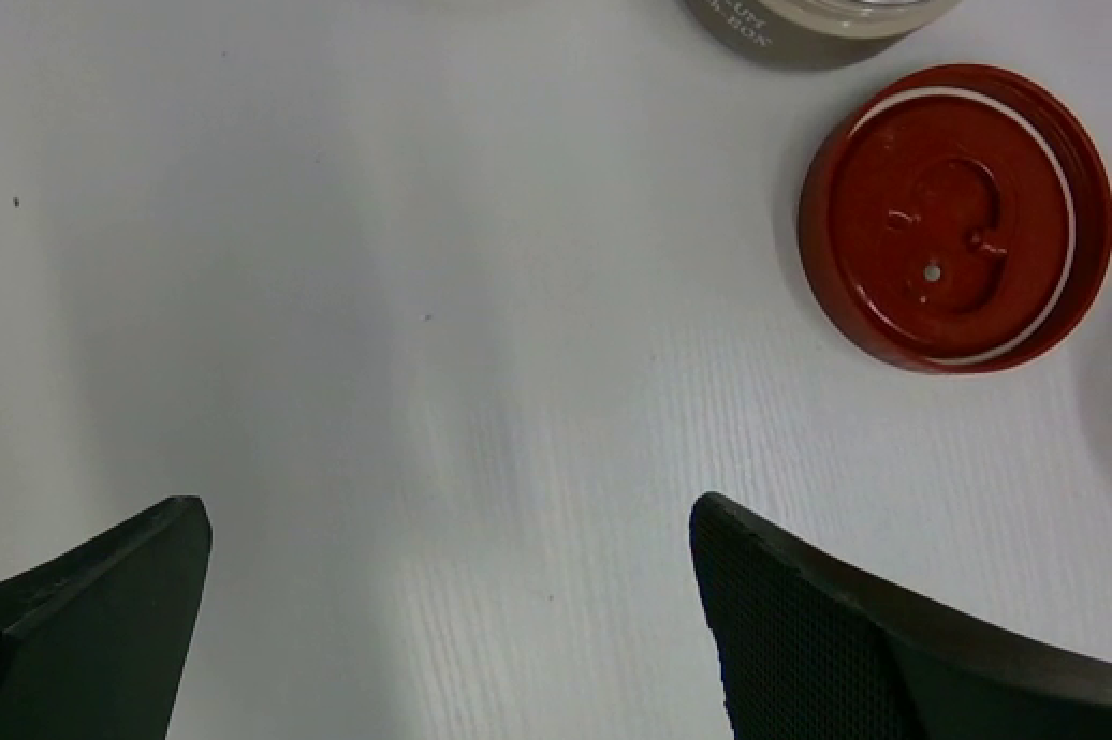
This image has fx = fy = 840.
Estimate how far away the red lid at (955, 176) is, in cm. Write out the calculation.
True size ~ 11.6 cm
Opposite edges: (955, 65), (955, 372)
Size in the image = 372 - 65 = 307 px
Distance from the camera = focal length * true size / size in the image = 840 * 11.6 / 307 = 31.7 cm
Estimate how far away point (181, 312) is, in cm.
30.3
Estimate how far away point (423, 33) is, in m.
0.312
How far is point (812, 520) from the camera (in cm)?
32.1
